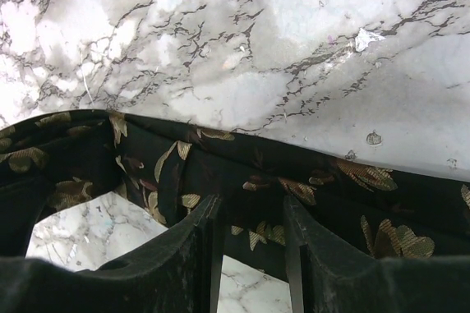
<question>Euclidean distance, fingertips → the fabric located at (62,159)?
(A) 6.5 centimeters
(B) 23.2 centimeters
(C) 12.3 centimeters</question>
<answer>C</answer>
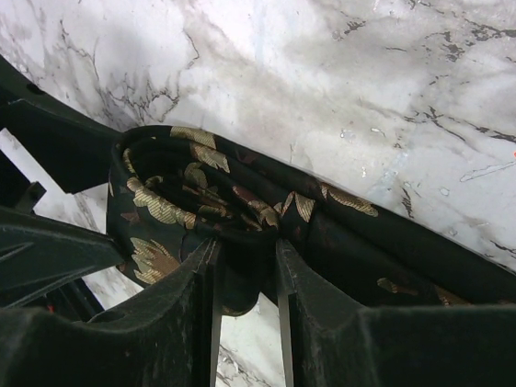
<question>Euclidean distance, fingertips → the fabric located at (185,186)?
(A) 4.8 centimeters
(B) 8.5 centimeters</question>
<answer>A</answer>
